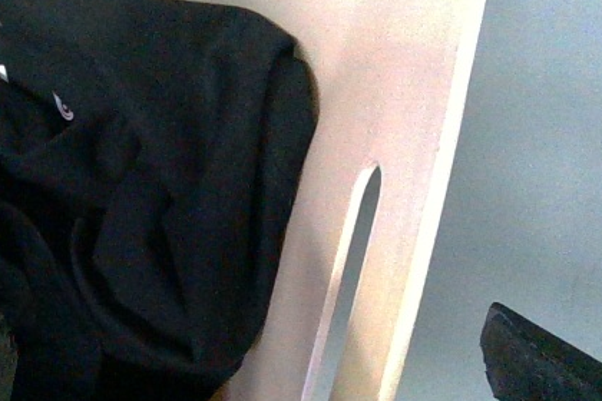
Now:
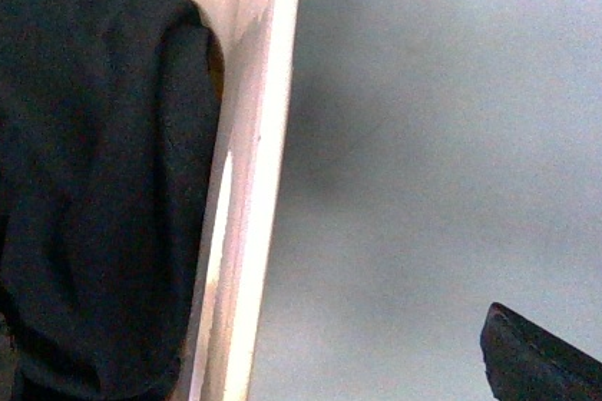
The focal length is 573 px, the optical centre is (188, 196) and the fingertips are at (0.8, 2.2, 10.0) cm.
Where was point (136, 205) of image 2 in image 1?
[236, 207]
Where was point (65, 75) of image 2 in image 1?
[179, 88]
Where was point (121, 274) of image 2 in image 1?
[219, 264]
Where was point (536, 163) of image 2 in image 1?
[568, 209]
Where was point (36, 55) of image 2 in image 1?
[154, 68]
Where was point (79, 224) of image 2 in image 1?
[183, 219]
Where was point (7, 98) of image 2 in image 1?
[125, 102]
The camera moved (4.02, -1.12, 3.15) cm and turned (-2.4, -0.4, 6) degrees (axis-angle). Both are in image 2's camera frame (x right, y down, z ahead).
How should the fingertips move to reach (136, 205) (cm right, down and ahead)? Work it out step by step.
Match in image 1: (236, 207)
Lens distortion: small
Corrected for the turn = (236, 207) rotated by (2.4, 0.4, -6) degrees = (240, 178)
Disparity in x = 240 - 136 = 104 px
Pixels from centre = 240 - 188 = 52 px
Depth = (focal length · move right - pixels from centre · move ahead) / disparity = (573 · 4.02 - 52 · 3.15) / 104 = (2303.46 - 163.8) / 104 = 2139.66 / 104 = 20.6 cm
Right of the camera = (x - centre x) · depth / focal length = (136 - 188) · 20.6 / 573 = -1.9 cm
Down from the camera = (y - centre y) · depth / focal length = (205 - 196) · 20.6 / 573 = 0.3 cm
Offset = (right, down, depth) - fingertips = (-1.9, 0.3, 20.6) - (0.8, 2.2, 10.0) = (-2.7, -1.9, 10.6) cm
Is that point where the fingertips would close? no
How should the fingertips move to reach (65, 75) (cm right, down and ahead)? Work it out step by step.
Match in image 1: (179, 88)
Lens distortion: small
Corrected for the turn = (179, 88) rotated by (2.4, 0.4, -6) degrees = (170, 64)
Disparity in x = 170 - 65 = 105 px
Pixels from centre = 170 - 188 = -18 px
Depth = (focal length · move right - pixels from centre · move ahead) / disparity = (573 · 4.02 - (-18) · 3.15) / 105 = (2303.46 - (-56.7)) / 105 = 2360.16 / 105 = 22.5 cm
Right of the camera = (x - centre x) · depth / focal length = (65 - 188) · 22.5 / 573 = -4.8 cm
Down from the camera = (y - centre y) · depth / focal length = (75 - 196) · 22.5 / 573 = -4.8 cm
Offset = (right, down, depth) - fingertips = (-4.8, -4.8, 22.5) - (0.8, 2.2, 10.0) = (-5.6, -7.0, 12.5) cm
Is that point where the fingertips would close? no
